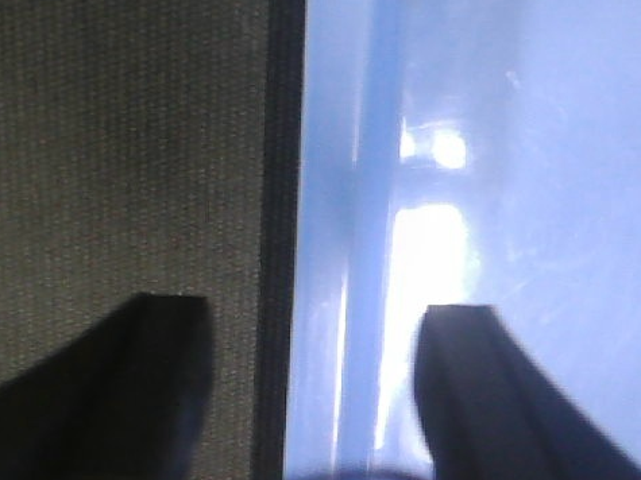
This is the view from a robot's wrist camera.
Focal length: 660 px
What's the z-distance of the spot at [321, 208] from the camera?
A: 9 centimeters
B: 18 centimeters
B
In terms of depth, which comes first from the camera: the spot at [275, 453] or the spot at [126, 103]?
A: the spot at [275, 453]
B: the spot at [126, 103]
B
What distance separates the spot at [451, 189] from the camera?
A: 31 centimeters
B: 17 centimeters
B
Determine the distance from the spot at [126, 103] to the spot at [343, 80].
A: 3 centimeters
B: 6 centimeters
B
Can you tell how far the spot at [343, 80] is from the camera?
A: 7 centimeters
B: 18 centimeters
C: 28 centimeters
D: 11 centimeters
B
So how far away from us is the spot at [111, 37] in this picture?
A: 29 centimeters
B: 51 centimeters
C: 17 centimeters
C
